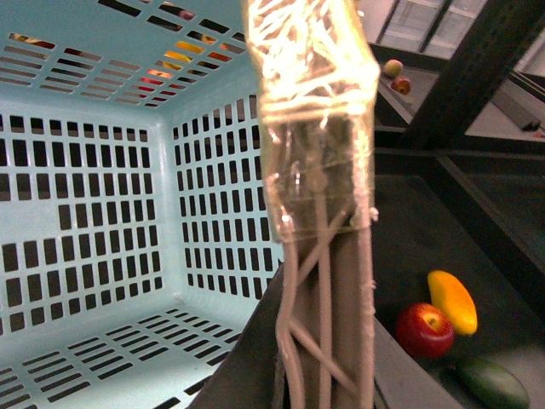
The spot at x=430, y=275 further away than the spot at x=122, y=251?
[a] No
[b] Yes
[b]

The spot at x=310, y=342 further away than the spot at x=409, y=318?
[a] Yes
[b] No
[b]

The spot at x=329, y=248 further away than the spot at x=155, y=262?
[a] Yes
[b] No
[b]

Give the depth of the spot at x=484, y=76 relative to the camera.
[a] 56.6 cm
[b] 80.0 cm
[b]

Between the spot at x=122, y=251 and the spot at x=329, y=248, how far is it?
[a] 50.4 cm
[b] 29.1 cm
[b]

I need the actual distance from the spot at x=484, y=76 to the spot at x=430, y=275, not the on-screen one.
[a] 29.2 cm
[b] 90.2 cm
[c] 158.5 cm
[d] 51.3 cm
[d]

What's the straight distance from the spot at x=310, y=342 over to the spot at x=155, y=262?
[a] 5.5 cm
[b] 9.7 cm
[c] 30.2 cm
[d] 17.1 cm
[c]

